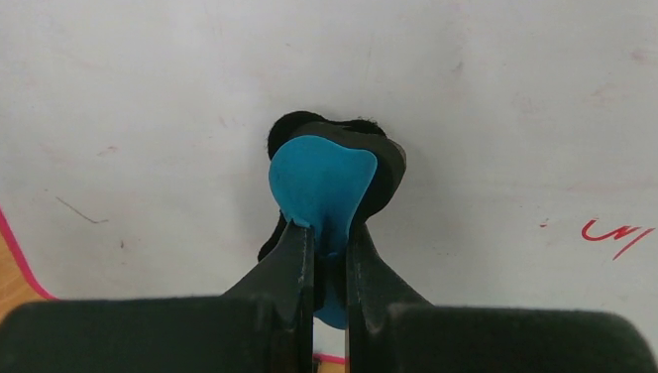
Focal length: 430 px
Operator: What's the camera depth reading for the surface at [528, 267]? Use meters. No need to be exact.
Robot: About 0.18 meters.
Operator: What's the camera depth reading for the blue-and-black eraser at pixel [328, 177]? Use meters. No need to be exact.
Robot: About 0.12 meters.
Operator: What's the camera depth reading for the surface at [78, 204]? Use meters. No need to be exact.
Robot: About 0.19 meters.
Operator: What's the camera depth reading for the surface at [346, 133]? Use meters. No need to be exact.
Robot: About 0.13 meters.
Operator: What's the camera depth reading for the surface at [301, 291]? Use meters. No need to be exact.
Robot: About 0.08 meters.
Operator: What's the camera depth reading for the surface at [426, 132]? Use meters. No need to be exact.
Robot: About 0.14 meters.
